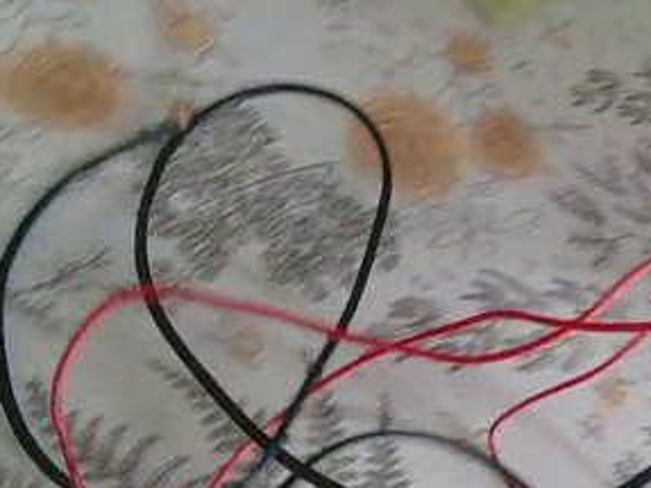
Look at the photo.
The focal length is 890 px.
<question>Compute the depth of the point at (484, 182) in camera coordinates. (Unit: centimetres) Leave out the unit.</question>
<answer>31.0</answer>
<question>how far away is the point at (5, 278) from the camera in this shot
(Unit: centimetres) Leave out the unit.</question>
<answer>24.3</answer>
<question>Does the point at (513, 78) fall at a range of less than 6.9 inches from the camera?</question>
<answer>no</answer>
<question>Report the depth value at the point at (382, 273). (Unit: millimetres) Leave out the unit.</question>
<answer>281</answer>
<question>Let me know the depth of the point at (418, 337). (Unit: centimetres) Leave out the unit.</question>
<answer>27.7</answer>
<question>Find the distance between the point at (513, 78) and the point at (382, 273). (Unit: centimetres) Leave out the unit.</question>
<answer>10.5</answer>
